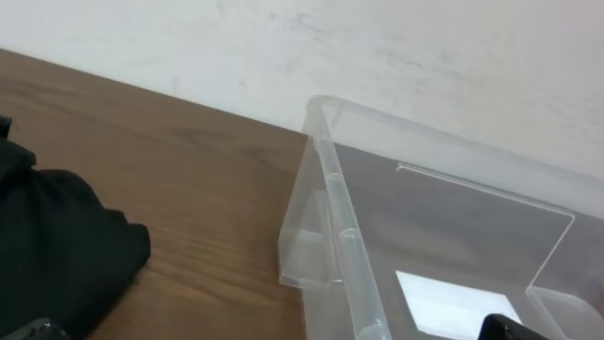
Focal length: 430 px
Using depth, how far is the point at (416, 44) from the point at (528, 59)? (Unit: mm) A rough figure will do. Use a full sentence. The Euclidean distance from the point at (416, 44) to the point at (528, 59) measures 160 mm.
What depth would a depth sensor at the camera report for the point at (28, 248)? (Unit: mm) A rough figure will do. Use a full sentence. By my estimate, the point at (28, 248) is 236 mm from the camera.
I want to know how far the point at (112, 72) is from the camera. (Unit: mm) A rough figure will do. Use a full sentence. The point at (112, 72) has a depth from the camera of 565 mm.
